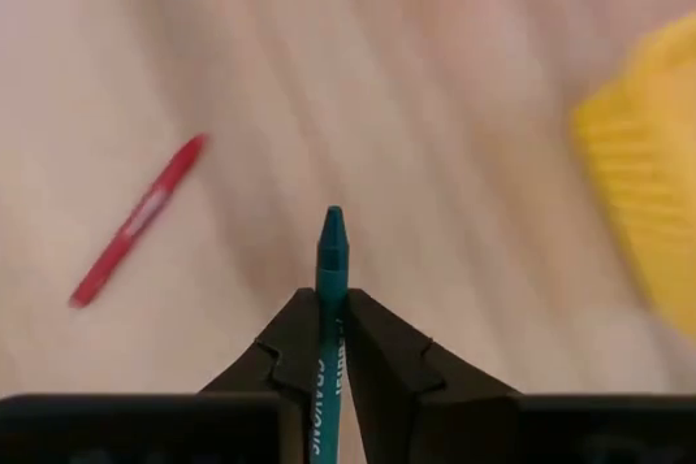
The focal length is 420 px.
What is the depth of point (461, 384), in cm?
6.1
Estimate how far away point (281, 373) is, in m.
0.063
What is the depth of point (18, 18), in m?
0.176
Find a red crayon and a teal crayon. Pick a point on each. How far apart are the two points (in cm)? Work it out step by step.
Red crayon: at (155, 199), depth ≈ 17.6 cm
Teal crayon: at (333, 248), depth ≈ 9.8 cm
Difference in the image plane ≈ 6.9 cm
Depth difference = 17.6 − 9.8 = 7.8 cm
Straight-line distance = √(difference in the image plane² + depth difference²) = √(6.9² + 7.8²) = 10.4 cm
